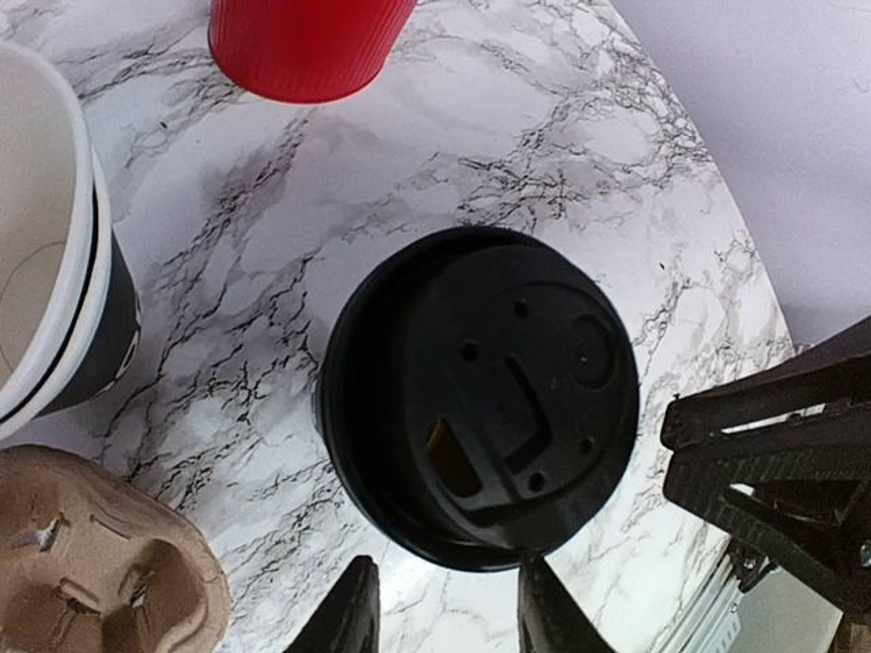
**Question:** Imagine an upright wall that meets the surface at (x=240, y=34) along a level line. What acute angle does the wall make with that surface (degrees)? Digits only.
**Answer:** 0

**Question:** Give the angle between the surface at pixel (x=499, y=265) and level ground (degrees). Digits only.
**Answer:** 3

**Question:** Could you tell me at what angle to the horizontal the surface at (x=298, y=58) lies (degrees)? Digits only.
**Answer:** 90

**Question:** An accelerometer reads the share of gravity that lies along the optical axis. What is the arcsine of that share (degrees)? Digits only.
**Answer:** 63

